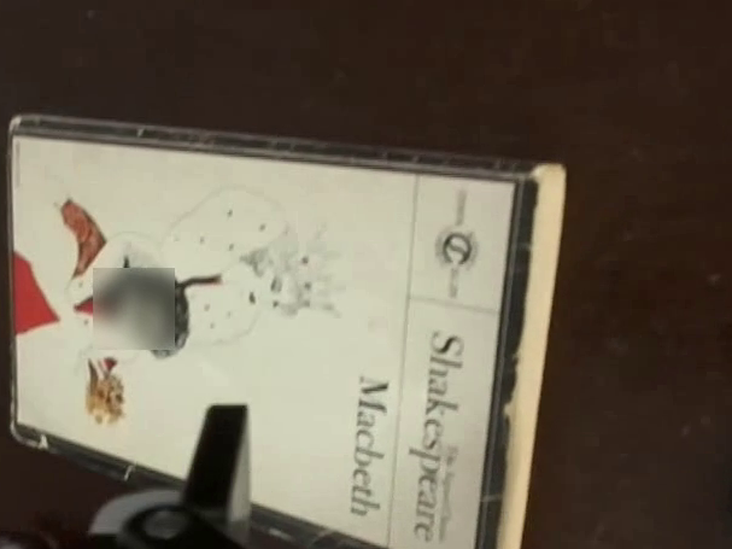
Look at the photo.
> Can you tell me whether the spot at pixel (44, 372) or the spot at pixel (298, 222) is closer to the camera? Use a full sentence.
Between the spot at pixel (44, 372) and the spot at pixel (298, 222), the one closer to the camera is the spot at pixel (298, 222).
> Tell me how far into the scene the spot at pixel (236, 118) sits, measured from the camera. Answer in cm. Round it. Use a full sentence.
Along the camera's viewing axis, the spot at pixel (236, 118) is 25 centimeters out.
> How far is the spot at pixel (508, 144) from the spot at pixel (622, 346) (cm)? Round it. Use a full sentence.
Measured in 3D, the distance from the spot at pixel (508, 144) to the spot at pixel (622, 346) is 5 centimeters.
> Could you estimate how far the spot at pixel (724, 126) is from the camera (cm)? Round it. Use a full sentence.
The photo places the spot at pixel (724, 126) at a depth of 19 centimeters.
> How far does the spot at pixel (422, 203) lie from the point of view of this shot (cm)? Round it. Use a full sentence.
Looking through the camera, the spot at pixel (422, 203) is about 22 centimeters away.
